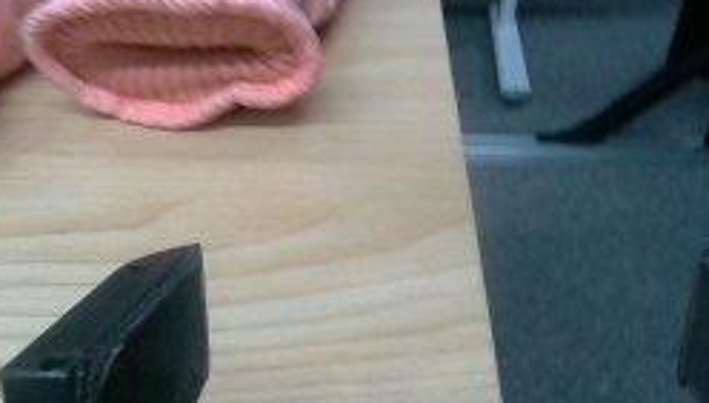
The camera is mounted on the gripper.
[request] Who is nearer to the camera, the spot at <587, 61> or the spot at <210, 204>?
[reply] Between the spot at <587, 61> and the spot at <210, 204>, the one more in the foreground is the spot at <210, 204>.
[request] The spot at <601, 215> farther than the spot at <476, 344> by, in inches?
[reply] How much farther the spot at <601, 215> is than the spot at <476, 344> from the camera: 38.3 inches.
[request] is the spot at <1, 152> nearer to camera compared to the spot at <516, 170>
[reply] yes
